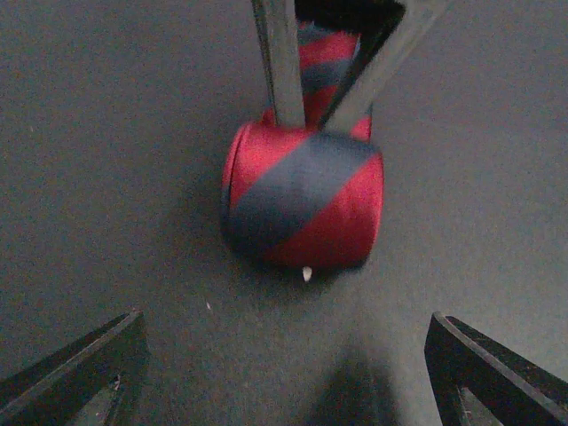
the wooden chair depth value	wooden chair not found
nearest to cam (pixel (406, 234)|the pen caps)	not visible
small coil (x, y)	(302, 209)
